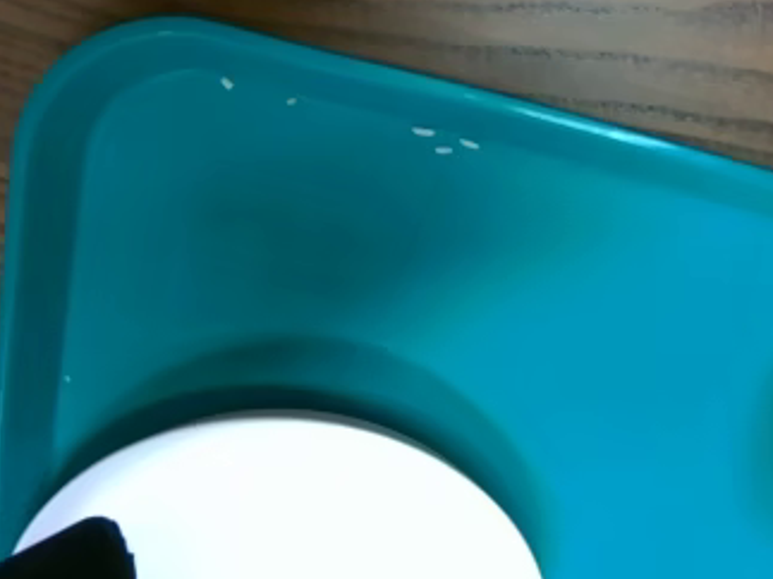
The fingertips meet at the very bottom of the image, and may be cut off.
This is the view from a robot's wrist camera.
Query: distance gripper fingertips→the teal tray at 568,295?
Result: 0.168 m
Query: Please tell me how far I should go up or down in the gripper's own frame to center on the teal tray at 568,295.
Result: down by 0.044 m
